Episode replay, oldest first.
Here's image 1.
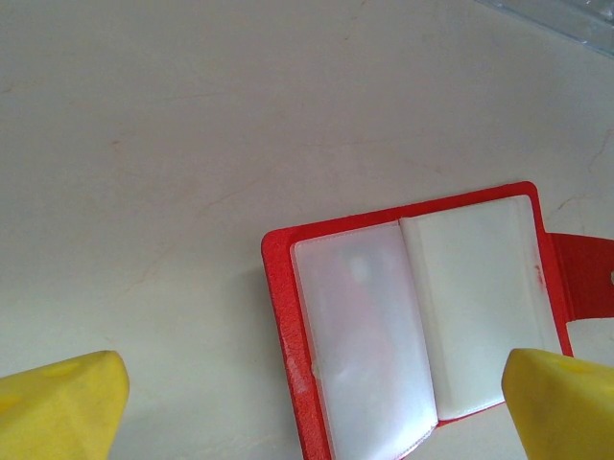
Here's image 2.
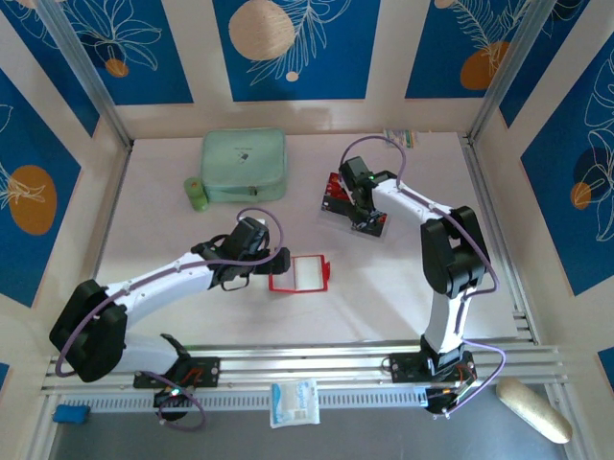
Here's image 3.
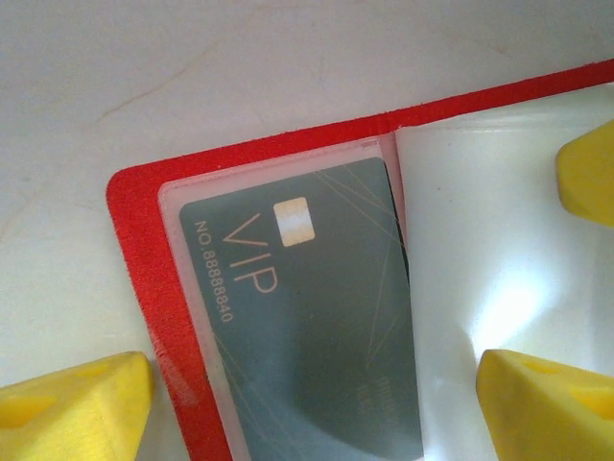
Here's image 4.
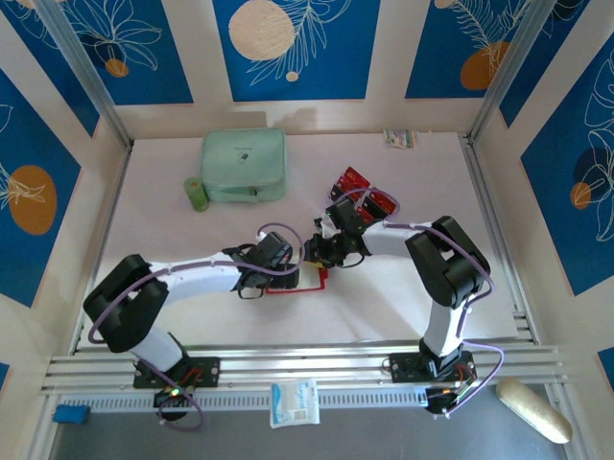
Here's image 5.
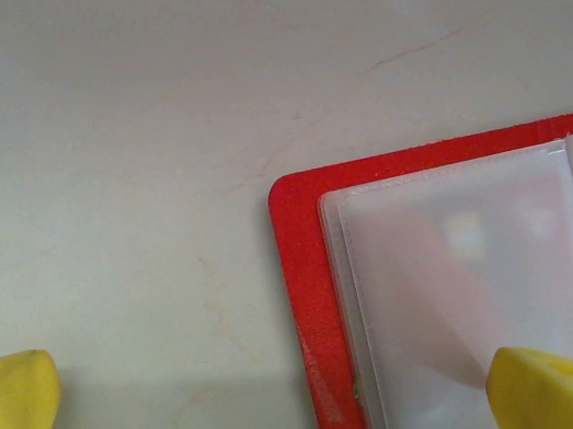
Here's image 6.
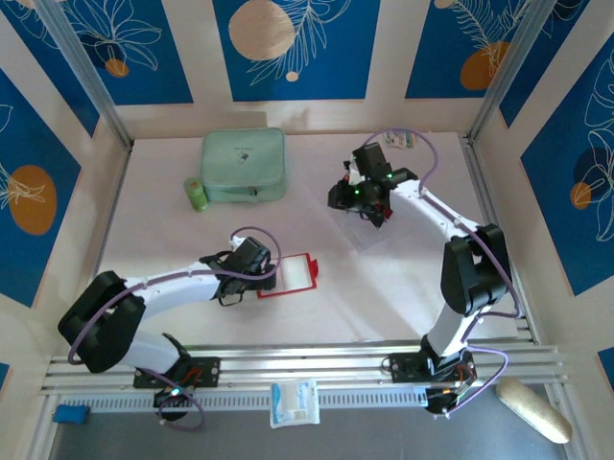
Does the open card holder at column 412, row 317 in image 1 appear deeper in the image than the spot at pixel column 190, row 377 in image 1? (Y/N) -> Y
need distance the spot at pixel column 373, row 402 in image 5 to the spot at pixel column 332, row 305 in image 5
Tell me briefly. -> approx 0.026 meters
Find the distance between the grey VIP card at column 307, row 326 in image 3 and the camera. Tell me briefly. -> Estimated at 0.102 meters.
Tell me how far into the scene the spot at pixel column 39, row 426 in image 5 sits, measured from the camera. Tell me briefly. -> About 0.086 meters.
